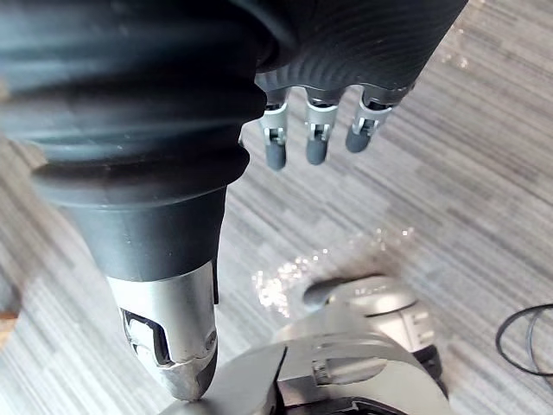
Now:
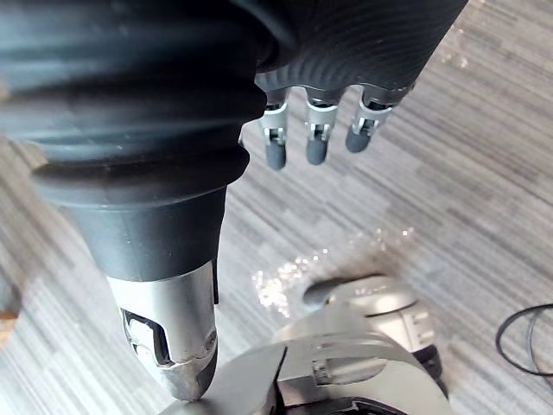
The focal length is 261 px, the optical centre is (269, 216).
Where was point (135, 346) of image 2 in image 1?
on the gripper
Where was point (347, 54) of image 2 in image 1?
on the gripper
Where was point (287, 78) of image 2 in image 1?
on the gripper
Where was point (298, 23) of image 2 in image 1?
on the gripper
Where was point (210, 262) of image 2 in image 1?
on the gripper
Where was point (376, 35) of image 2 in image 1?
on the gripper
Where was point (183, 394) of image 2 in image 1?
on the gripper
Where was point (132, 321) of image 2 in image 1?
on the gripper
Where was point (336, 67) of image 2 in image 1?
on the gripper
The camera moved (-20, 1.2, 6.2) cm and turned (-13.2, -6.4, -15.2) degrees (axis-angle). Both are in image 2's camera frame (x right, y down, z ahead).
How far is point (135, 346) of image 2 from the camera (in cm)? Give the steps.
In image 1: it moves with the camera, so can't triangulate
Estimated depth ≈ 7.0 cm
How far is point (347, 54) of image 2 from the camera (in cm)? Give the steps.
In image 1: it moves with the camera, so can't triangulate
Estimated depth ≈ 9.4 cm
